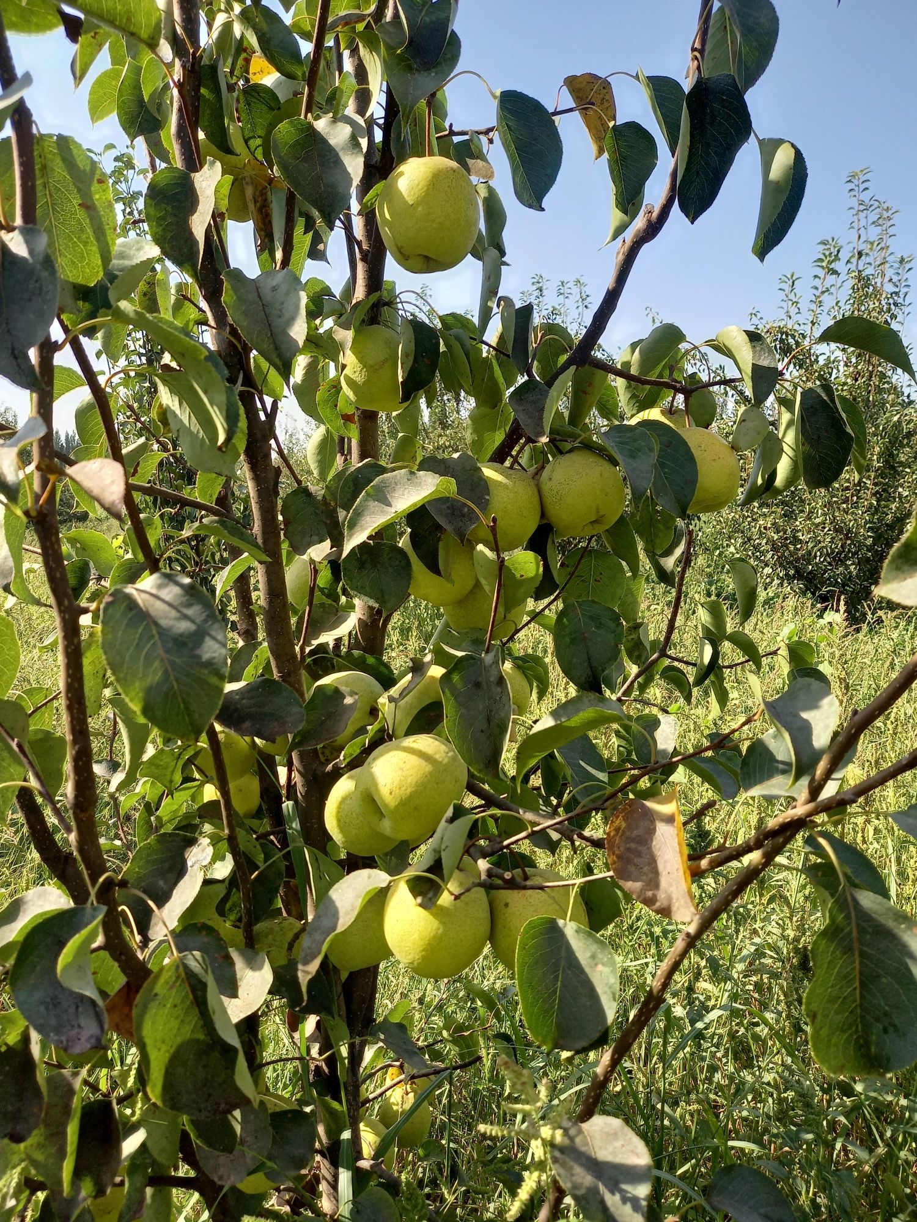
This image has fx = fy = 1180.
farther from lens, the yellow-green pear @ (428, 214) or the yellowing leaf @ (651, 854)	the yellow-green pear
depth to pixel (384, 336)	85.5 cm
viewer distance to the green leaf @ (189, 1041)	61.3 cm
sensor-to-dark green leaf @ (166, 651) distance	57.5 cm
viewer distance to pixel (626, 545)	92.2 cm
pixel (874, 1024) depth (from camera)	58.6 cm
